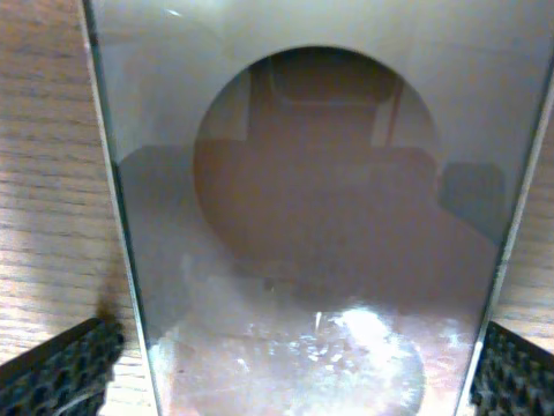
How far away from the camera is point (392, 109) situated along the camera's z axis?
7.1 cm

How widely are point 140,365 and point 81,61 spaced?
76mm

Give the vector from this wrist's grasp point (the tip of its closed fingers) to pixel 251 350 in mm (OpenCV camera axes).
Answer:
(-10, 2, 0)

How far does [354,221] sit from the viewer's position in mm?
81

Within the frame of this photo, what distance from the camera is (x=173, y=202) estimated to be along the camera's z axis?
0.081m

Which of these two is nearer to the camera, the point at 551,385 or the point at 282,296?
the point at 551,385

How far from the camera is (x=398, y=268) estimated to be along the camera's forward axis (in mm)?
85

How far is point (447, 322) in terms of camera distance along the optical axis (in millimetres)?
90

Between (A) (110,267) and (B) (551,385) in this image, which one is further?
(A) (110,267)

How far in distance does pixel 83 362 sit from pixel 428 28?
0.329 feet

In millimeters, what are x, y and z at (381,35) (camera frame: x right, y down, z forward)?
(19, -31, 66)

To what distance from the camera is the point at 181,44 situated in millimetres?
69

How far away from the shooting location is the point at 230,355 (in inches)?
3.80

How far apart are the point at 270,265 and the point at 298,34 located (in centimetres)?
4.8

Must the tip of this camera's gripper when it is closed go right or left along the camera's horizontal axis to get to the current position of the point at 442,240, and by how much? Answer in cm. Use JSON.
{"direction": "right", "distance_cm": 3.4}

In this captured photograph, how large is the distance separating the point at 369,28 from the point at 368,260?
0.048m

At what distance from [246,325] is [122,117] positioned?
0.180ft

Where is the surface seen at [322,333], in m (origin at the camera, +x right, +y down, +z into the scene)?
(0.011, 0.031, 0.092)

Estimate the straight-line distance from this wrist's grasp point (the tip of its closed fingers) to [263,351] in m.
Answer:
0.007

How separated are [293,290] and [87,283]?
5.0 cm

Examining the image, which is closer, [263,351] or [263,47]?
[263,47]

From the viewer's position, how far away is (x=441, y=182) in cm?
7.7

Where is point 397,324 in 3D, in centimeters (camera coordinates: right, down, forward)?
(3.0, 2.9, 9.1)

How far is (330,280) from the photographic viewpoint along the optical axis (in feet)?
0.284
